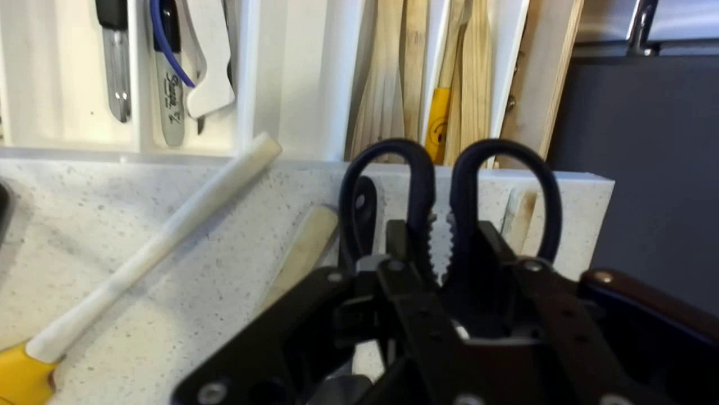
Q: Is it more than 67 cm from the camera to the surface at column 151, row 144? (yes/no)
A: no
Q: Give me the depth of the scissors @ column 464, row 191. Give it in centimeters. Leave out the unit.
A: 16.2
Q: How far does the camera sit from the surface at column 511, row 312 (centimeters)? Leave out the unit.
A: 12.7
Q: Estimate the camera's range to the surface at column 638, row 84. Give it in centimeters. Leave out the unit.
A: 42.3
Q: How long would a straight line from the scissors @ column 464, row 191 to the surface at column 84, row 380 be (centimeters)? Leave out the unit.
A: 32.1
Q: How far is the surface at column 58, row 126 from me, looking through this camera (centimeters)? Leave out the unit.
A: 36.9
Q: Which is farther out, the surface at column 365, row 287 or the surface at column 664, row 172?
A: surface at column 664, row 172
Q: Compute the depth of the surface at column 84, row 380 in camera coordinates. Give it in centimeters. Leave out the unit.
A: 31.1
